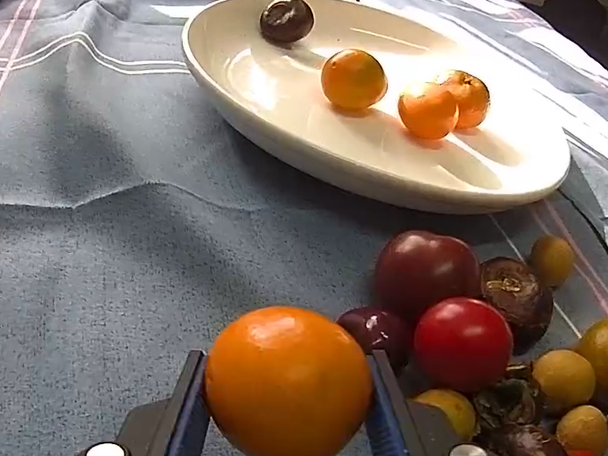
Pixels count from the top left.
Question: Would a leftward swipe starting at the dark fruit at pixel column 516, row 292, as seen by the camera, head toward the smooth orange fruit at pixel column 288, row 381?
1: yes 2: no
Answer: 1: yes

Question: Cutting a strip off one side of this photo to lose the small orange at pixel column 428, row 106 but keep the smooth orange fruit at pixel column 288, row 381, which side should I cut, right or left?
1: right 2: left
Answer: 1: right

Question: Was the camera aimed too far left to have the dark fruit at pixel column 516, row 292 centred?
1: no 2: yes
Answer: 2: yes

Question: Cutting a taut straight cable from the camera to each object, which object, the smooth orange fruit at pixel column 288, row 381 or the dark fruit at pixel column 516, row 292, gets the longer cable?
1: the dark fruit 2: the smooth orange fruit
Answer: 1: the dark fruit

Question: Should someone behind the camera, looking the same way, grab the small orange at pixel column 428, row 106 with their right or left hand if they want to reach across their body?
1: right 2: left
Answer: 2: left

